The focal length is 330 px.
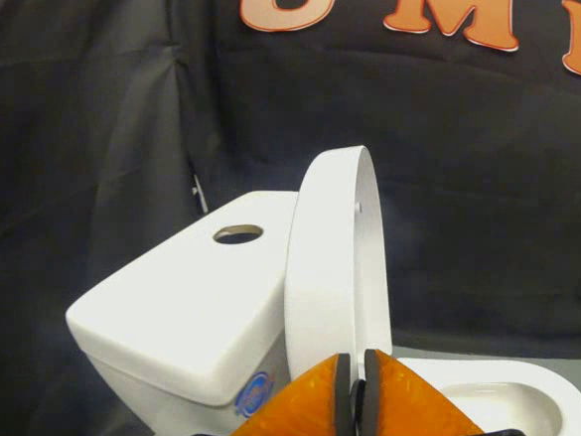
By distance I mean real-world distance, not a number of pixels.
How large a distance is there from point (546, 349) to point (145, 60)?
5.991ft

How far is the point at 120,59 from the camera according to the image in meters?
0.762

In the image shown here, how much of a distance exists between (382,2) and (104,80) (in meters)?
0.834

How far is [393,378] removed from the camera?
10.9 centimetres

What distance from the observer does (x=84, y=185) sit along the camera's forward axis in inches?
30.73

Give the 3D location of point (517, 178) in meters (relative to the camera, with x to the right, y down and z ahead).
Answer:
(0.666, -0.145, 0.790)

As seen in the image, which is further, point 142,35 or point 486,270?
point 486,270

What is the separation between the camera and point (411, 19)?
2.347 feet

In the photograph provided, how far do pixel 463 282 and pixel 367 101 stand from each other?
74.3 cm

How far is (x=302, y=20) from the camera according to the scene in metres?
0.810

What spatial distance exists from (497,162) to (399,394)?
3.059ft

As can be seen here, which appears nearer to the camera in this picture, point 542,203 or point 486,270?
point 542,203

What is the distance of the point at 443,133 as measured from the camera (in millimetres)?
821

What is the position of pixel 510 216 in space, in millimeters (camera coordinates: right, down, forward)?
(671, -12, 835)

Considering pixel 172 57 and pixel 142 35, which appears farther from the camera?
pixel 172 57

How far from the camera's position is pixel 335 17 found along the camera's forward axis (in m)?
0.779

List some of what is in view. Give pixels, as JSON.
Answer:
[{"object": "tank", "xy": [189, 303]}, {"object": "toilet lid", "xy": [333, 253]}]

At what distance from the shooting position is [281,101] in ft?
3.072
